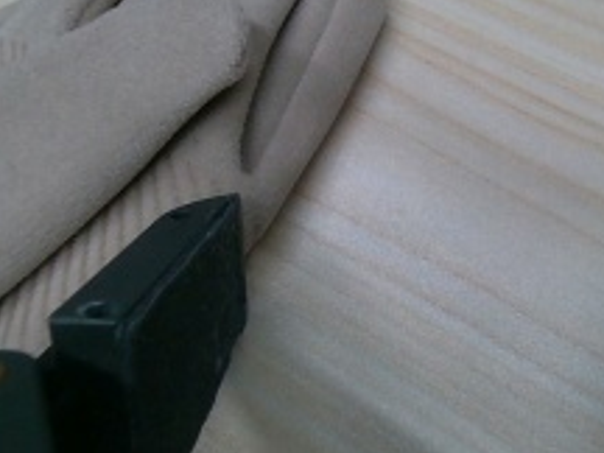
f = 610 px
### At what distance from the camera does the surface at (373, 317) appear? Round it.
About 4 in.

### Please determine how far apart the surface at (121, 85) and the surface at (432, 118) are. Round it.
About 2 in.

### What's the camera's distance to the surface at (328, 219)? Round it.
About 5 in.

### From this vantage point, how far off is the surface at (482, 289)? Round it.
About 4 in.

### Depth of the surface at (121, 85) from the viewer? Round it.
About 4 in.

